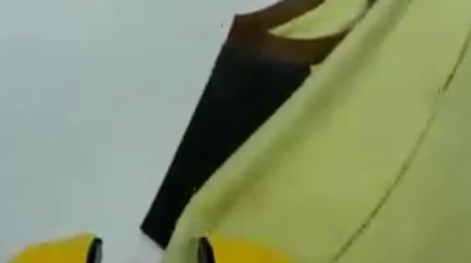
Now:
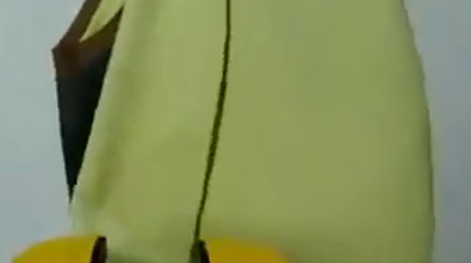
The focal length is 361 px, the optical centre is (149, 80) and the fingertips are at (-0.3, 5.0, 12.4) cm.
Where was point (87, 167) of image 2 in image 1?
[228, 171]
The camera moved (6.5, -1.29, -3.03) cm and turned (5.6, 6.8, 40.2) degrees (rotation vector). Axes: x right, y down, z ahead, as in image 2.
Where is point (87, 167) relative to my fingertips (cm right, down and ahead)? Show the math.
Same point in image 1: (228, 171)
Lens distortion: small
Corrected for the turn = (228, 171) rotated by (-5.6, -6.8, -40.2) degrees = (240, 145)
Shift in x = 240 - 87 = 153 px
Pixels from centre = 240 - 149 = 91 px
Depth = (focal length · move right - pixels from centre · move ahead) / shift = (361 · 6.5 - 91 · (-3.03)) / 153 = (2346.5 - (-275.73)) / 153 = 2622.23 / 153 = 17.1 cm
Right of the camera = (x - centre x) · depth / focal length = (87 - 149) · 17.1 / 361 = -2.9 cm
Down from the camera = (y - centre y) · depth / focal length = (167 - 80) · 17.1 / 361 = 4.1 cm
From the fingertips = (right, down, depth) - fingertips = (-2.9, 4.1, 17.1) - (-0.3, 5.0, 12.4) = (-2.6, -0.9, 4.7) cm
Between the fingers? no
